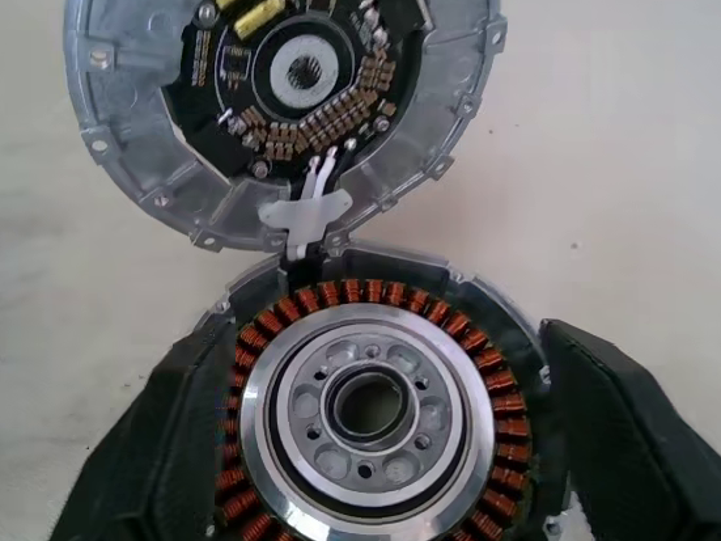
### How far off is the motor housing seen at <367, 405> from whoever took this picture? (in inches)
4.8 inches.

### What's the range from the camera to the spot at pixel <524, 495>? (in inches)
4.5 inches.

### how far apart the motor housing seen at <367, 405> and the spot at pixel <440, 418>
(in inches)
0.7 inches.

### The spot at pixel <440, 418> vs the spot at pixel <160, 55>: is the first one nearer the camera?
No.

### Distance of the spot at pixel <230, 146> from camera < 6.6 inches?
Yes.

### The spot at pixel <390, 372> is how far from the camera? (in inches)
4.9 inches.

